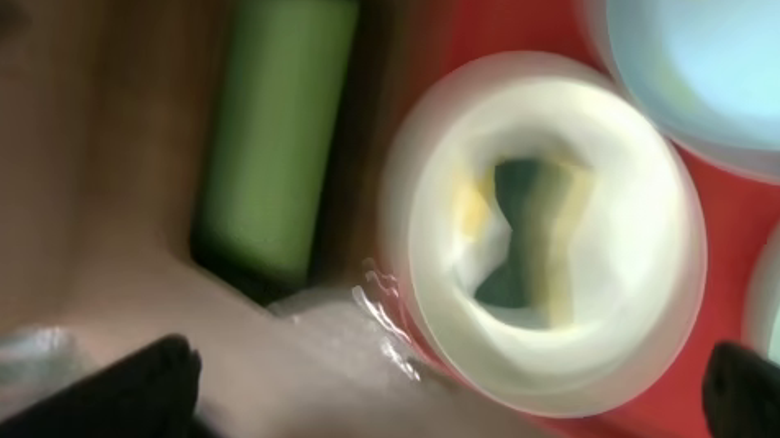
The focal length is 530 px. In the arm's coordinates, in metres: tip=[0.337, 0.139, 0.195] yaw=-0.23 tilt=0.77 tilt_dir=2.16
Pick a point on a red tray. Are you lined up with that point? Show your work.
Red tray: at (508, 10)
Where the gripper would land, going straight down: (690, 265)
Error right in the image ≈ -0.103 m
Error up in the image ≈ 0.150 m
Image right, in the arm's axes = (cos(yaw), sin(yaw)) = (cos(-0.23), sin(-0.23)) = (0.974, -0.228)
Image up, in the arm's axes = (-sin(yaw), cos(yaw)) = (0.228, 0.974)
Move = error right × image right + error up × image up = -0.103 × (0.974, -0.228) + 0.150 × (0.228, 0.974) = (-0.066, 0.170) m
New position = tip + move = (0.337, 0.139) + (-0.066, 0.170) = (0.271, 0.309) m
Length of the move = √((-0.066)² + 0.170²) = 0.182 m
Lined up (within 0.02 m)? 0.182 ≥ 0.02, so no
